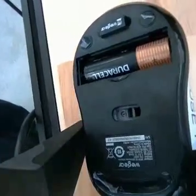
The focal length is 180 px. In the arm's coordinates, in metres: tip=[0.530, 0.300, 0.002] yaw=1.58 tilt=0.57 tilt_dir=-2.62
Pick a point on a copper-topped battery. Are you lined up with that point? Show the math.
Copper-topped battery: at (125, 63)
Going straight down, the gripper lands at: (137, 128)
Offset right in the picture ≈ 0.002 m
Offset up in the picture ≈ 0.030 m
Picture right, in the arm's axes = (cos(yaw), sin(yaw)) = (cos(1.58), sin(1.58)) = (-0.009, 1.000)
Picture up, in the arm's axes = (-sin(yaw), cos(yaw)) = (-1.000, -0.009)
Move = offset right × picture right + offset up × picture up = 0.002 × (-0.009, 1.000) + 0.030 × (-1.000, -0.009) = (-0.030, 0.002) m
Target = tip + move = (0.530, 0.300) + (-0.030, 0.002) = (0.500, 0.302) m
Length of the move = √((-0.030)² + 0.002²) = 0.030 m
Lined up (within 0.02 m)? 0.030 ≥ 0.02, so no
